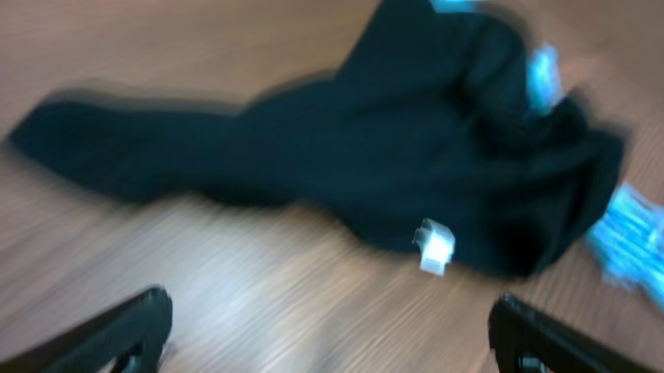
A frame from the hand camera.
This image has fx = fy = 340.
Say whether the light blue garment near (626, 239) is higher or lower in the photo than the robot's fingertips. Higher.
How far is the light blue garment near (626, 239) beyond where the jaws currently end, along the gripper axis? 0.246 m.
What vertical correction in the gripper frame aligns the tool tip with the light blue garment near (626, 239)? 0.149 m down.
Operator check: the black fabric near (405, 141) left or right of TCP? Right.
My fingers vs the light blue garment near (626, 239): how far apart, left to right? 0.335 m to the right.
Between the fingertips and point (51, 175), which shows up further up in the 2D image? Point (51, 175).
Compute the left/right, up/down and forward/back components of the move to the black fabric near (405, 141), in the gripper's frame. 0.078 m to the right / 0.043 m down / 0.278 m forward.
